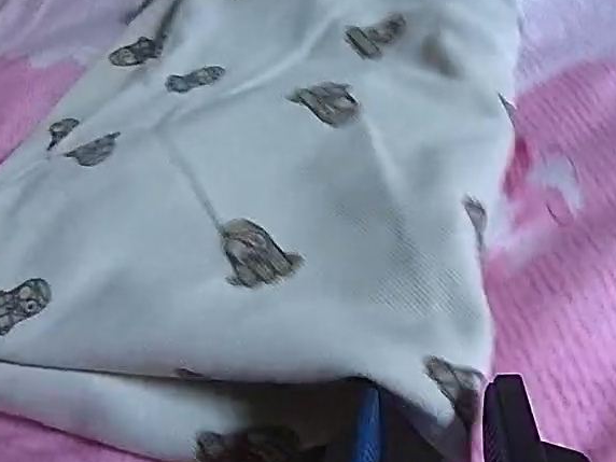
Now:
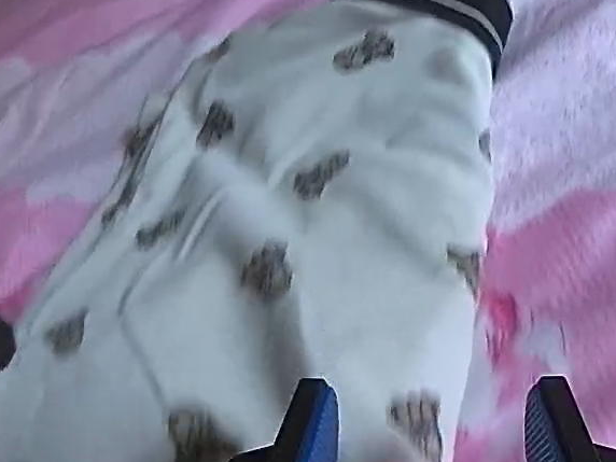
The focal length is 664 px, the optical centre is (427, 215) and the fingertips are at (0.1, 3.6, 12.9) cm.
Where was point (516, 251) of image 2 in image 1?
[525, 106]
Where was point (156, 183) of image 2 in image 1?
[187, 33]
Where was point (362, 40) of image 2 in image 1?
out of view
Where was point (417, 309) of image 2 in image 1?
[472, 133]
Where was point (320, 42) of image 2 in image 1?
out of view
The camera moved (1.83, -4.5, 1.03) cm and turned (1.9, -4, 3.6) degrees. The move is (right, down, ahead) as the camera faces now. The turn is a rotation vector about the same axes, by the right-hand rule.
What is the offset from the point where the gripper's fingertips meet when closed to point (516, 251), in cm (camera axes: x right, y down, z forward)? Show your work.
Match in image 1: (525, 106)
Lens distortion: small
With the camera's turn undone = (525, 106) rotated by (-1.9, 4, -3.6) degrees = (566, 120)
Shift in y = 120 - 251 = -131 px
Pixels from centre = 120 - 215 = -95 px
Depth = (focal length · move down - pixels from centre · move ahead) / shift = (664 · (-4.5) - (-95) · 1.03) / (-131) = (-2988 - (-97.85)) / (-131) = -2890.15 / (-131) = 22.1 cm
Right of the camera = (x - centre x) · depth / focal length = (516 - 427) · 22.1 / 664 = 3.0 cm
Down from the camera = (y - centre y) · depth / focal length = (251 - 215) · 22.1 / 664 = 1.2 cm
Offset = (right, down, depth) - fingertips = (3.0, 1.2, 22.1) - (0.1, 3.6, 12.9) = (2.9, -2.4, 9.2) cm
Between the fingers? no
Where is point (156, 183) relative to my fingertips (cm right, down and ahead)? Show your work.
Match in image 1: (187, 33)
Lens distortion: too large to triangulate
Depth by eye ≈ 24.4 cm
Right of the camera ≈ -10.6 cm
Down from the camera ≈ -1.3 cm
Offset = (right, down, depth) - fingertips = (-10.6, -1.3, 24.4) - (0.1, 3.6, 12.9) = (-10.7, -4.9, 11.5) cm
Between the fingers? no
